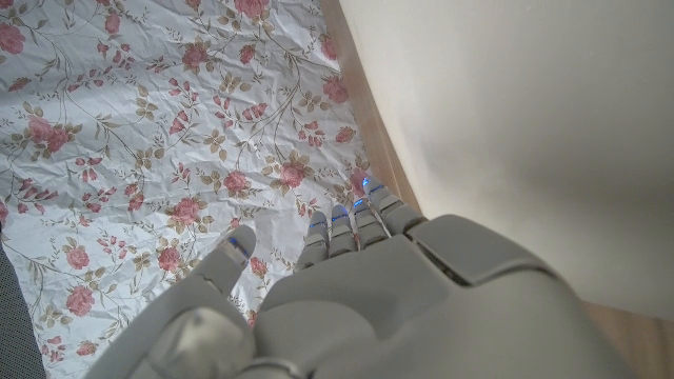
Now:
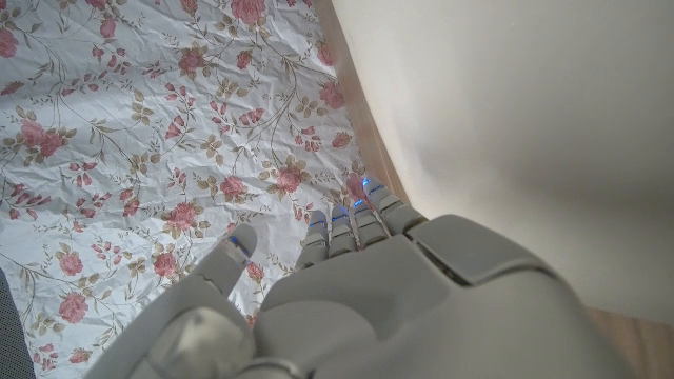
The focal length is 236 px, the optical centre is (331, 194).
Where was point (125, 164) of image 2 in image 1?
[130, 159]
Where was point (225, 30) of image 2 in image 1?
[229, 24]
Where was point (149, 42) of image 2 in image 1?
[153, 37]
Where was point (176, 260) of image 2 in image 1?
[180, 255]
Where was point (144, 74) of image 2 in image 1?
[148, 69]
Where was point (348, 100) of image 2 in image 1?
[352, 94]
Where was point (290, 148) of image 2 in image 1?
[293, 143]
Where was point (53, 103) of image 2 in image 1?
[59, 99]
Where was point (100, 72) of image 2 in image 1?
[105, 67]
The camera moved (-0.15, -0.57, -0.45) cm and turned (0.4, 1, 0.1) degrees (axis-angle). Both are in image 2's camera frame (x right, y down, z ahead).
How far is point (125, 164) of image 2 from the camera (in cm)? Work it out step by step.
Same point in image 1: (130, 159)
Lens distortion: small
With the camera's turn undone = (130, 159) rotated by (-0.4, -1, -0.1) degrees = (123, 161)
Disparity in y = 161 - 164 = -3 px, too small to triangulate
Depth ≈ 52.4 cm
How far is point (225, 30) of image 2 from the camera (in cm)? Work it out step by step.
Same point in image 1: (229, 24)
Lens distortion: small, but non-square pixels can throw off triangulation
Depth ≈ 54.7 cm
